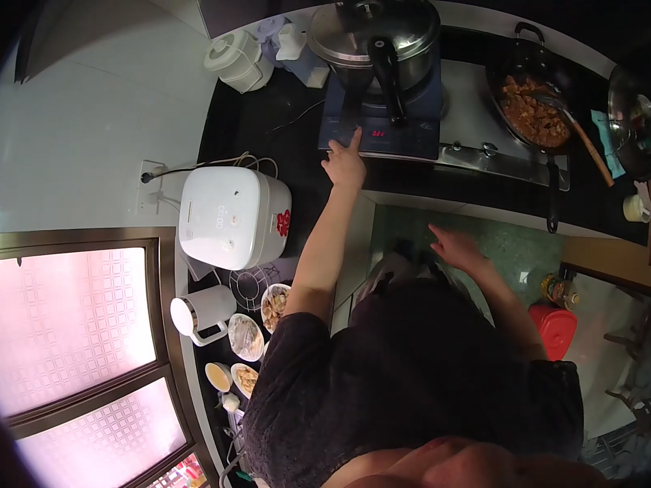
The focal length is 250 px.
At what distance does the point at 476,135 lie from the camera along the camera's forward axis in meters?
0.595

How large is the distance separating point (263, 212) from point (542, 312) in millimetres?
1634

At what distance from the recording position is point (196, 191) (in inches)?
26.94

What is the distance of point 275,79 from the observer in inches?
32.16

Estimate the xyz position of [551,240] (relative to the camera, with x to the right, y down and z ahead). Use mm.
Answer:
(1535, -23, 1190)

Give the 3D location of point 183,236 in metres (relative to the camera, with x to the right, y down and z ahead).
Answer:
(-0.463, -0.024, 0.723)

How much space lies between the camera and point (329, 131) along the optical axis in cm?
60.6

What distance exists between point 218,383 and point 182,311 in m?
0.439

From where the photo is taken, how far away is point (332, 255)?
18.13 inches

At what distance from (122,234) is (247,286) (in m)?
0.501

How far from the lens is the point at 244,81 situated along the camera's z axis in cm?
76.3

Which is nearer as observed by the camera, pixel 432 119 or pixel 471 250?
pixel 471 250

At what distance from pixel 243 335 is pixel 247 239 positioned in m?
0.458

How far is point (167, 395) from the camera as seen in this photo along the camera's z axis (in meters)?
0.775

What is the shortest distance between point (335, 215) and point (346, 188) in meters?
0.060

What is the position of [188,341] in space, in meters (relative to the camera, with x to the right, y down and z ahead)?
(-0.601, 0.418, 0.904)

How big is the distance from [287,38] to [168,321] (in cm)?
105.3

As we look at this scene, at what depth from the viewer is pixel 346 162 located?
0.503 meters

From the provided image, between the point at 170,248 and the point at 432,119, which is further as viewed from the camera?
the point at 170,248

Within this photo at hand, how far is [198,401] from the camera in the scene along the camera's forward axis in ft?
3.013

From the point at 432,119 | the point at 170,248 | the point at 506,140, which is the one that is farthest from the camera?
the point at 170,248

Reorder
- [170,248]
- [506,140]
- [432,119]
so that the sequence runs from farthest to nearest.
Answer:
[170,248] → [506,140] → [432,119]

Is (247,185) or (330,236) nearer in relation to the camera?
(330,236)
